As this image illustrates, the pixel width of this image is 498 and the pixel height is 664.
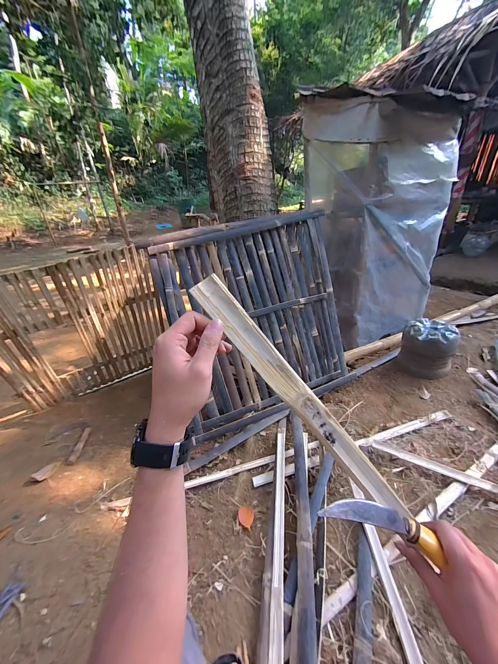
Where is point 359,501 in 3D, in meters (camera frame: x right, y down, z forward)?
(0.136, 0.208, 0.318)

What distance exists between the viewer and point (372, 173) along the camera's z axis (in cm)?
131.4

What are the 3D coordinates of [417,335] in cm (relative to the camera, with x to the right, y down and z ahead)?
(84.3, 1.6, 129.9)

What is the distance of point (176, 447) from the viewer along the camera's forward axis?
0.816 ft

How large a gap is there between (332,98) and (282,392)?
5.811 ft

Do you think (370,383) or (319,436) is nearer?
(319,436)

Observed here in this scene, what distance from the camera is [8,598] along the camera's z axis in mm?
720

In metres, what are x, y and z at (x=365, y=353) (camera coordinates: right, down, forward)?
(0.695, 0.126, 1.546)

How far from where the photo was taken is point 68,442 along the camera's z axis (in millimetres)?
1311

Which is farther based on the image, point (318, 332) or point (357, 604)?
point (318, 332)

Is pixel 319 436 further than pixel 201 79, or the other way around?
pixel 201 79

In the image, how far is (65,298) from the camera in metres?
1.25

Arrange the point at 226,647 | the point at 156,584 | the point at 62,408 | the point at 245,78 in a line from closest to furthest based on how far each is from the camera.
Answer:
the point at 156,584 < the point at 226,647 < the point at 245,78 < the point at 62,408

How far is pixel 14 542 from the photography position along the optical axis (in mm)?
860

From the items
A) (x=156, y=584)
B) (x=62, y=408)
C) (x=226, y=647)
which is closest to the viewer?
(x=156, y=584)

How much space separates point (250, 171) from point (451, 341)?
48.95 inches

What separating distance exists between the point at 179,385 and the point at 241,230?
44.48 inches

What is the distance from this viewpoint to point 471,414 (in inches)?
44.05

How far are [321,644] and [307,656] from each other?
5.4 cm

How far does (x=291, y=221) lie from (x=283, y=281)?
30.0 cm

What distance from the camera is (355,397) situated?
4.172 feet

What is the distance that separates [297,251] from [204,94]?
0.86 metres

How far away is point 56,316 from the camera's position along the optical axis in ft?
4.19
